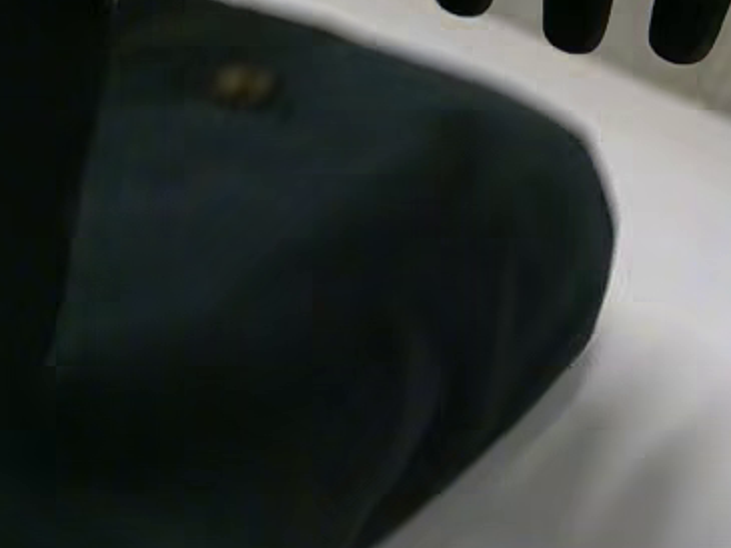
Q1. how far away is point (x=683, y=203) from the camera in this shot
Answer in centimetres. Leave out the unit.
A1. 42.3

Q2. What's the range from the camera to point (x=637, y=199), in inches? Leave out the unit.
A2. 16.2

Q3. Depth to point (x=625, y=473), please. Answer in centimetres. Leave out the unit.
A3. 21.8

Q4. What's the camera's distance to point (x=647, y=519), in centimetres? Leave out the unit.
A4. 20.4

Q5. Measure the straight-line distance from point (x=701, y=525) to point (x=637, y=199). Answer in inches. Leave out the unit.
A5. 9.4

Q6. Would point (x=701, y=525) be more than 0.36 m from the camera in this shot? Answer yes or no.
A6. No.

